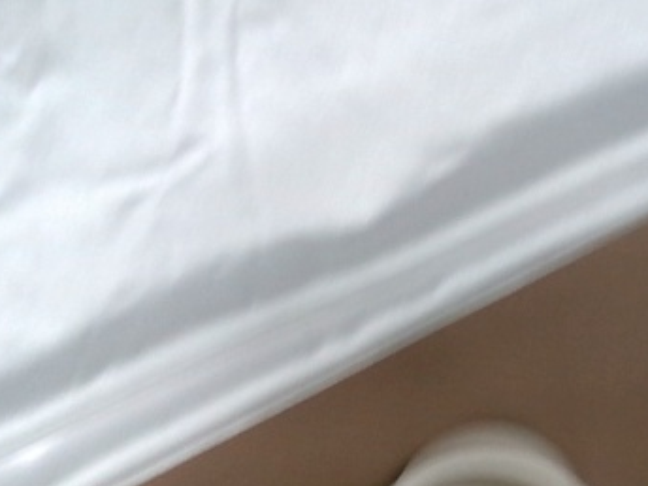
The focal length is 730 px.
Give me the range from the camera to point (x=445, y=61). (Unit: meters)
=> 0.332 meters
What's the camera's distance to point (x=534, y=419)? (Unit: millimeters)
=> 309 millimeters
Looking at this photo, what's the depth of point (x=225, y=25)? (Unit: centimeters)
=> 35.9 centimeters
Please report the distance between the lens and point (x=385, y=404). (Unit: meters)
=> 0.325 meters
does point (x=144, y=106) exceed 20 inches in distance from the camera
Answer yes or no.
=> No
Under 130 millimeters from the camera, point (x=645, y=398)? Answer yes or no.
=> No
